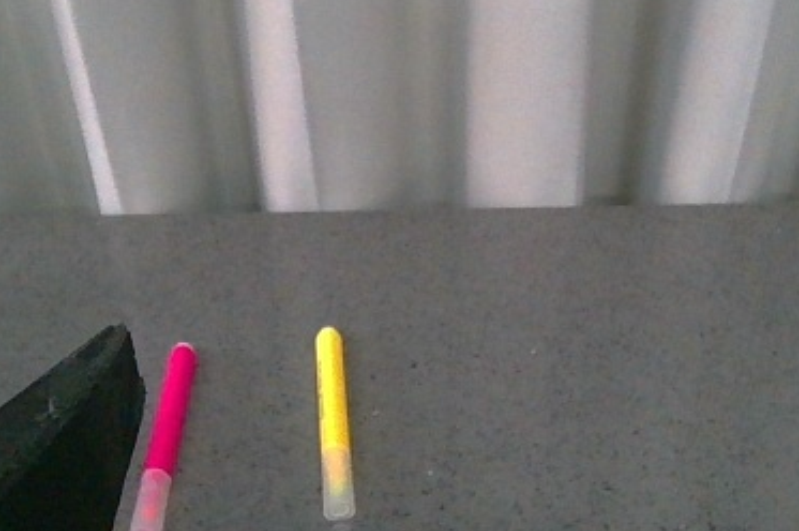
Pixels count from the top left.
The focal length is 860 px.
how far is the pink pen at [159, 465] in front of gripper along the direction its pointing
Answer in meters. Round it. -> 0.22m.
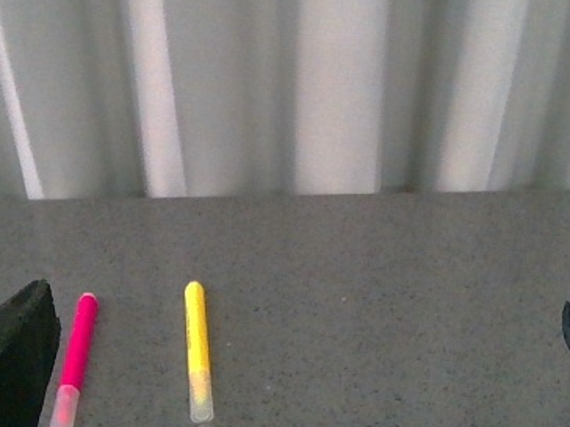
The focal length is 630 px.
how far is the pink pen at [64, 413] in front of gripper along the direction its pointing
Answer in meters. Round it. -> 0.20m.
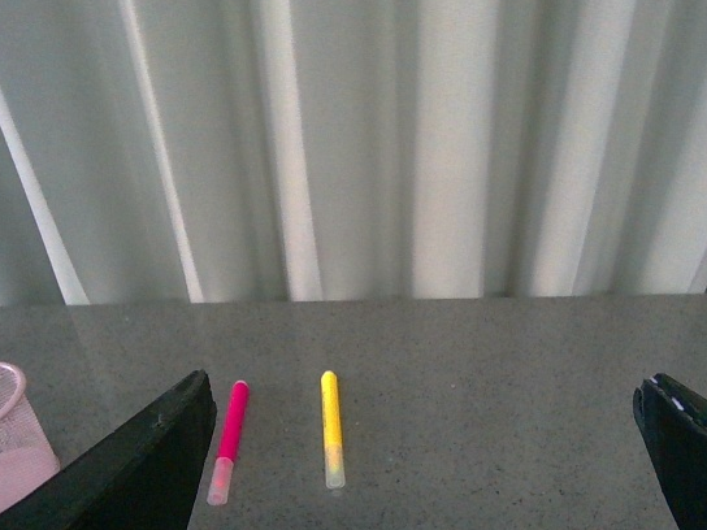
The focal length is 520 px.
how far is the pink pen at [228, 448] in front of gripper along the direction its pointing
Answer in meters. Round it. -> 0.23m.
